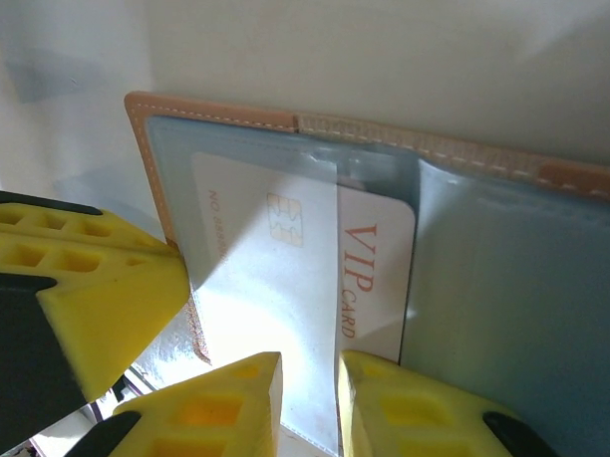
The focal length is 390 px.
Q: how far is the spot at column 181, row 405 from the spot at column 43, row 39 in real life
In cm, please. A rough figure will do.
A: approximately 14 cm
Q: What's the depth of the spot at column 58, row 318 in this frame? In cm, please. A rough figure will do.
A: approximately 9 cm
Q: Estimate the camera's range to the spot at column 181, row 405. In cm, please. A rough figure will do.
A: approximately 7 cm
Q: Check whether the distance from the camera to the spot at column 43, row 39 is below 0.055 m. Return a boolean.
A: false
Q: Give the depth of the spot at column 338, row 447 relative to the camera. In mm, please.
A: approximately 116 mm
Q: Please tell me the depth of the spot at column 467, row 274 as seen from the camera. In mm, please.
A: approximately 65 mm
